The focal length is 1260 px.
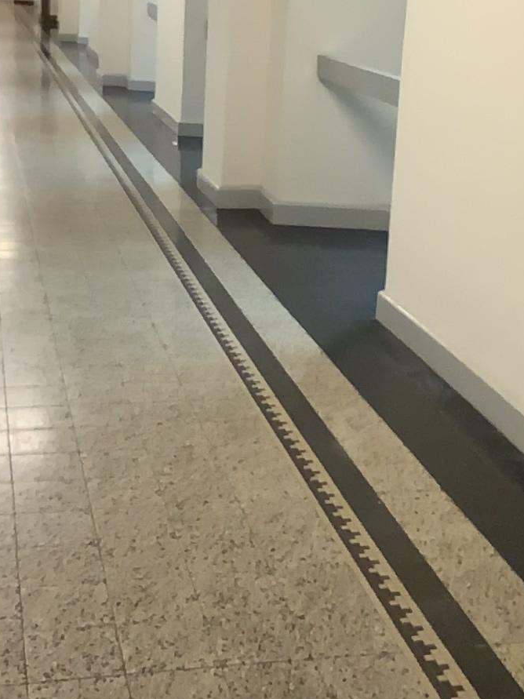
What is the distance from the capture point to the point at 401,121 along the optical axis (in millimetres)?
4735

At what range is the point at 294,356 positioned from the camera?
4676 millimetres

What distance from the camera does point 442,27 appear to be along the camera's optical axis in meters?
4.47

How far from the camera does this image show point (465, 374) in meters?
4.47

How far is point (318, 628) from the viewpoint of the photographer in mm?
2871

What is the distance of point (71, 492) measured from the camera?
349 cm

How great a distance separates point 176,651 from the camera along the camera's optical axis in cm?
275

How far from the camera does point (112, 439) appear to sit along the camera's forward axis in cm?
387

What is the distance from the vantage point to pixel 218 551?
3.21 m

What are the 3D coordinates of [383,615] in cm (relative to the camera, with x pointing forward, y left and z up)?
(294, -28, -60)
